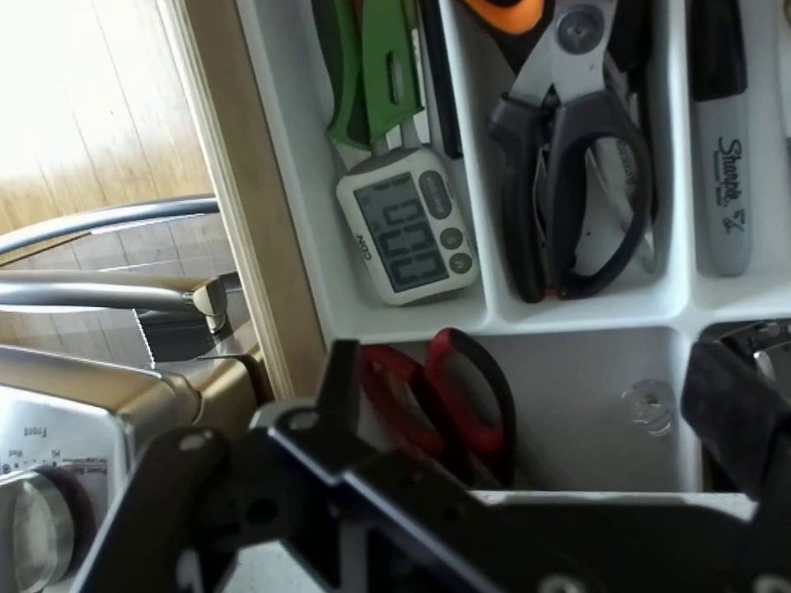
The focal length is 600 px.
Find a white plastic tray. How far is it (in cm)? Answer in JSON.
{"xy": [576, 348], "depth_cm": 35.0}
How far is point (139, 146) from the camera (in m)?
1.276
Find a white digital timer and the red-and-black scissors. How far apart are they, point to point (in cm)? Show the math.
White digital timer: pixel (414, 248), depth ≈ 34.0 cm
Red-and-black scissors: pixel (458, 439), depth ≈ 35.3 cm
Offset across the image ≈ 11.3 cm
Depth offset = 35.3 − 34.0 = 1.3 cm
Total distance = √(offset across the image² + depth offset²) = √(11.3² + 1.3²) = 11.4 cm
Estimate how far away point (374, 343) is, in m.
0.338
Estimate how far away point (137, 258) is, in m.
1.339
